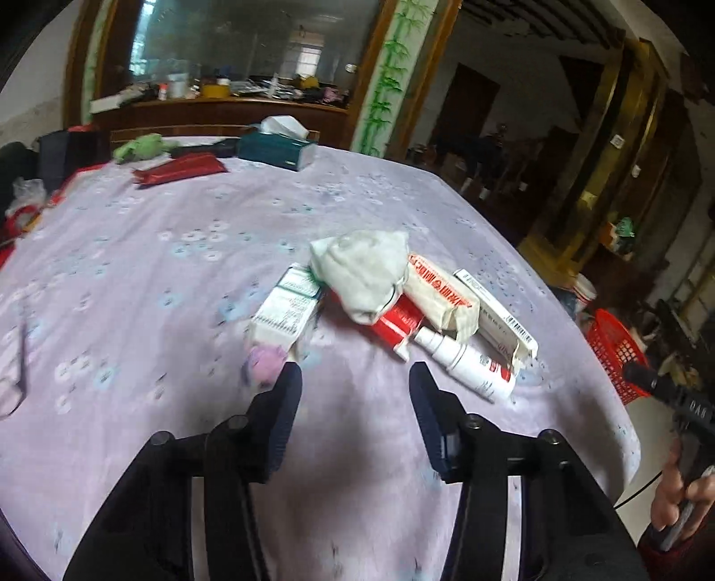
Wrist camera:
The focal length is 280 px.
* **measured depth of the surface at [209, 317] (cm):** 20.4
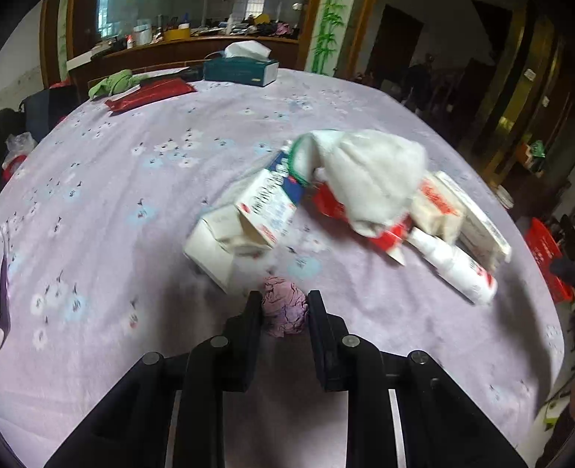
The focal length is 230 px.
* **measured depth of the surface at [101, 157] (cm):** 19.5
